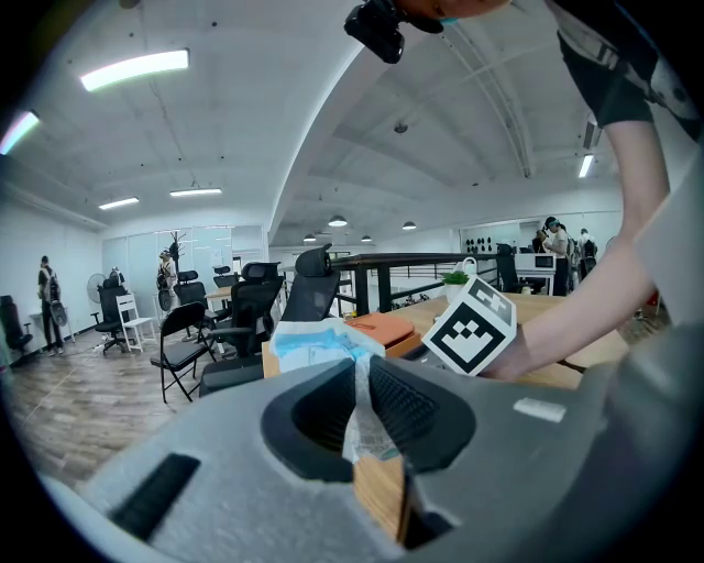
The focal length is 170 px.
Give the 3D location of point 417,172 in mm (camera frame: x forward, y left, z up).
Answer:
(4273, -1792, 3163)

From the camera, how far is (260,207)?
14.681ft

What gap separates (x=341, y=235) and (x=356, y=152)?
3.373 meters

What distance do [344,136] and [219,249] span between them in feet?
13.924

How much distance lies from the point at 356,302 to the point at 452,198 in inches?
252.43

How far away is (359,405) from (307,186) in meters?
5.447

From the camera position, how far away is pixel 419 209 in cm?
609.4

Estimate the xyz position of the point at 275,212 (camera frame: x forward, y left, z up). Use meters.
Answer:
(3.180, 1.719, 1.398)

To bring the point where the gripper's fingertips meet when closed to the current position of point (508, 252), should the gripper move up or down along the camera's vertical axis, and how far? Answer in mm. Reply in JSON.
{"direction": "up", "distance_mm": 423}

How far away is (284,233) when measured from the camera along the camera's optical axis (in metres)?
6.180

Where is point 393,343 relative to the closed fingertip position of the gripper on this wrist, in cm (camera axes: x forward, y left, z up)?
(20.0, -6.3, -7.4)

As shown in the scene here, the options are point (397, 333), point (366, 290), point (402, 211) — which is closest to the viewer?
point (397, 333)

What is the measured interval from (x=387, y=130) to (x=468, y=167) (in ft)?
9.426

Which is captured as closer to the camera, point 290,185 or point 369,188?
point 290,185

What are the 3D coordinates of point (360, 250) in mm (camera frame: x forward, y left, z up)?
(6598, -138, 1148)

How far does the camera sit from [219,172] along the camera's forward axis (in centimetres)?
307.7

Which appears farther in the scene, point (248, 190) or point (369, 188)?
point (369, 188)

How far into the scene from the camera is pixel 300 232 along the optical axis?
6.327 meters

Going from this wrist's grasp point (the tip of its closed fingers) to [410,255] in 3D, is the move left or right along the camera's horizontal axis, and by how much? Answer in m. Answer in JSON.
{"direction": "right", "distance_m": 0.324}

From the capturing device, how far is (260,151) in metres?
2.849

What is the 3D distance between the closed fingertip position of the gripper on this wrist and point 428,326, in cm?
48.0

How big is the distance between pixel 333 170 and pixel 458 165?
3534mm

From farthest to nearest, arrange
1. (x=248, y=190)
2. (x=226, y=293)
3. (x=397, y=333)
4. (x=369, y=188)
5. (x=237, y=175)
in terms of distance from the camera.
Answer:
(x=369, y=188), (x=248, y=190), (x=237, y=175), (x=226, y=293), (x=397, y=333)

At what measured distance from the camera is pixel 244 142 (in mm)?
2458

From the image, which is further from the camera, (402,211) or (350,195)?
(402,211)

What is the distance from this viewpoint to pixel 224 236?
12.744 ft

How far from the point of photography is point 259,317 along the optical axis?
4.466 feet
